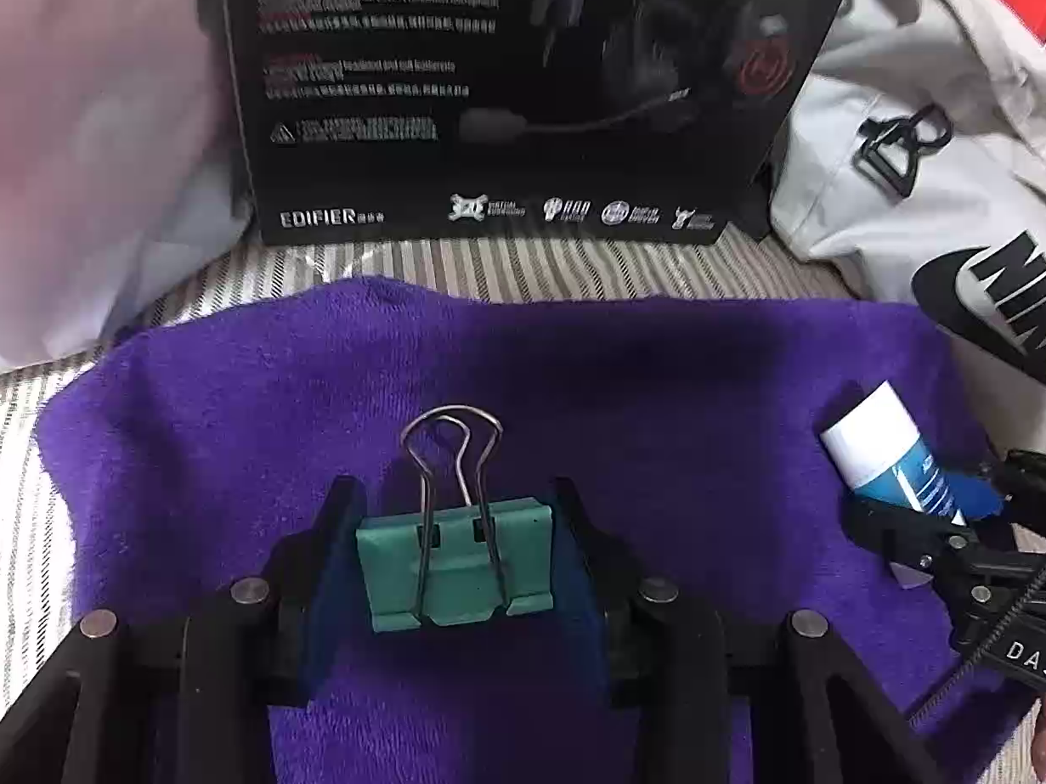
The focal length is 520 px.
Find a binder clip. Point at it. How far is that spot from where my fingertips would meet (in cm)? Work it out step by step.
Where the fingertips would meet: pixel (451, 493), depth ≈ 13.1 cm
Binder clip: pixel (443, 567), depth ≈ 10.5 cm
Forward = object depth − fingertip depth = 10.5 − 13.1 = -2.6 cm
Right of the fingertips ≈ -0.2 cm
Down from the fingertips ≈ 1.0 cm
Total distance = √(forward² + right² + down²) = √((-2.6)² + (-0.2)² + 1.0²) = 2.8 cm
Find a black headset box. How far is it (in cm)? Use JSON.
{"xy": [514, 0], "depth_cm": 12.5}
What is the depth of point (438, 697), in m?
0.114
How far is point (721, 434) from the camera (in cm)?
16.4
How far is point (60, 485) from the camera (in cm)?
10.9
